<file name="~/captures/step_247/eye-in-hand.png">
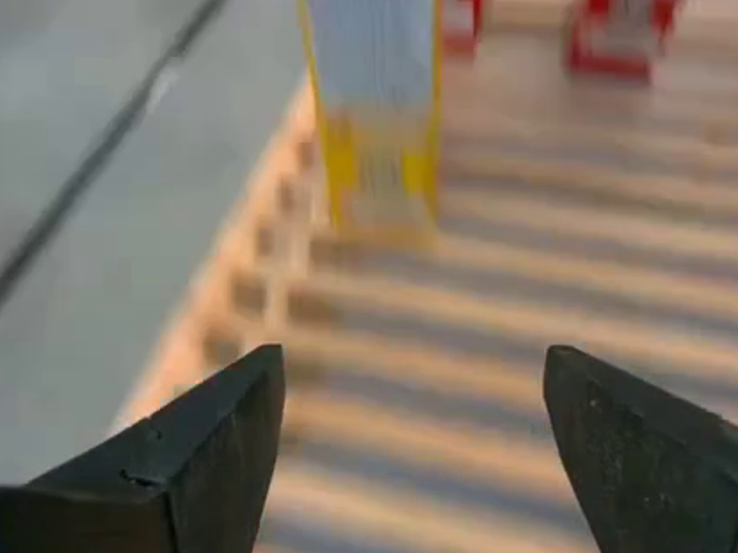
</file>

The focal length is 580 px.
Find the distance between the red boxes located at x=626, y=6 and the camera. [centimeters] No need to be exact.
Roughly 26 centimetres.
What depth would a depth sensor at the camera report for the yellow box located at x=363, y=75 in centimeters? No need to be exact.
Roughly 18 centimetres.
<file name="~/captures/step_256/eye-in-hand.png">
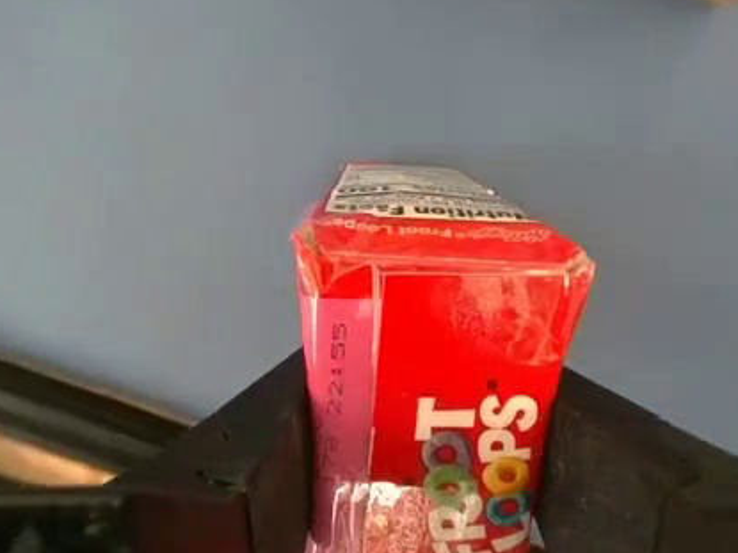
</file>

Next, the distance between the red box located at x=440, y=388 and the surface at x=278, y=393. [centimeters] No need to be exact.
Roughly 2 centimetres.
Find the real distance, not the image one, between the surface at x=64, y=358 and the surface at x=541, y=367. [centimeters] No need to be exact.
Roughly 21 centimetres.
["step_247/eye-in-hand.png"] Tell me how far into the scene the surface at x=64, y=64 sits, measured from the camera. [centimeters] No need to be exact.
Roughly 204 centimetres.
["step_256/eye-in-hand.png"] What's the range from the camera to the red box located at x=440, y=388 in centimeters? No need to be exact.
Roughly 8 centimetres.
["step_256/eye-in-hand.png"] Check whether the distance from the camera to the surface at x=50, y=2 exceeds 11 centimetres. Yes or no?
Yes.
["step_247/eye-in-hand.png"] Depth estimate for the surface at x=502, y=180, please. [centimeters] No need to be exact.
Roughly 26 centimetres.
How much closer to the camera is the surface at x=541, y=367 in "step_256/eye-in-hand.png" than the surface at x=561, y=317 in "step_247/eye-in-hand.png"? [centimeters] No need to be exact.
14 centimetres.
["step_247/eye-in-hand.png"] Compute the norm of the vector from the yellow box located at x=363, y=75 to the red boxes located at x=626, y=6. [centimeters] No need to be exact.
Roughly 15 centimetres.
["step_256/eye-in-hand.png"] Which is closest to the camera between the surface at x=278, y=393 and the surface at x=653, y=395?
The surface at x=278, y=393.
